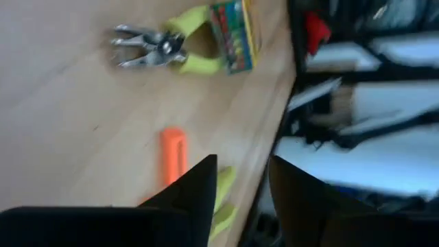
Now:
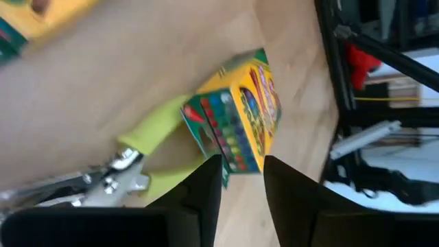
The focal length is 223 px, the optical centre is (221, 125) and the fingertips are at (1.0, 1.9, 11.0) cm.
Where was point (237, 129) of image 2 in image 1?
[242, 32]
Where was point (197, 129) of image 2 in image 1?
[216, 30]
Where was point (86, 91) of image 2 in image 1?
out of view
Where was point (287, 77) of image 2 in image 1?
[262, 23]
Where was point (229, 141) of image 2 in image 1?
[235, 42]
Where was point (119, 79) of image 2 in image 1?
out of view
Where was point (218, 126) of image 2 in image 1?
[228, 31]
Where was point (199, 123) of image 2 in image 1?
[216, 25]
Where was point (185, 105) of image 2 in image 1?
[210, 8]
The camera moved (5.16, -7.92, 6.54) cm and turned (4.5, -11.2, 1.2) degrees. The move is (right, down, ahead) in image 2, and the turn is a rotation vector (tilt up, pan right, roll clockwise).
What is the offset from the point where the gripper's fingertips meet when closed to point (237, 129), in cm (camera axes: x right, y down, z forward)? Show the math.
Match in image 1: (242, 32)
Lens distortion: small
With the camera's turn undone = (242, 32) rotated by (-4.5, 11.2, -1.2) degrees = (284, 48)
Shift in y = 48 - 129 = -81 px
Pixels from centre = 48 - 125 = -77 px
Depth = (focal length * move down - pixels from centre * move ahead) / shift = (223 * (-7.92) - (-77) * 6.54) / (-81) = (-1766.16 - (-503.58)) / (-81) = -1262.58 / (-81) = 15.6 cm
Right of the camera = (x - centre x) * depth / focal length = (237 - 221) * 15.6 / 223 = 1.1 cm
Down from the camera = (y - centre y) * depth / focal length = (129 - 125) * 15.6 / 223 = 0.3 cm
Offset = (right, down, depth) - fingertips = (1.1, 0.3, 15.6) - (1.0, 1.9, 11.0) = (0.1, -1.6, 4.6) cm
Would closing now pinch that exact spot? no
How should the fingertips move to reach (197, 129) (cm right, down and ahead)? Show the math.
Match in image 1: (216, 30)
Lens distortion: small
With the camera's turn undone = (216, 30) rotated by (-4.5, 11.2, -1.2) degrees = (258, 49)
Shift in y = 49 - 129 = -80 px
Pixels from centre = 49 - 125 = -76 px
Depth = (focal length * move down - pixels from centre * move ahead) / shift = (223 * (-7.92) - (-76) * 6.54) / (-80) = (-1766.16 - (-497.04)) / (-80) = -1269.12 / (-80) = 15.9 cm
Right of the camera = (x - centre x) * depth / focal length = (197 - 221) * 15.9 / 223 = -1.7 cm
Down from the camera = (y - centre y) * depth / focal length = (129 - 125) * 15.9 / 223 = 0.3 cm
Offset = (right, down, depth) - fingertips = (-1.7, 0.3, 15.9) - (1.0, 1.9, 11.0) = (-2.7, -1.6, 4.9) cm
Would closing now pinch that exact spot? no
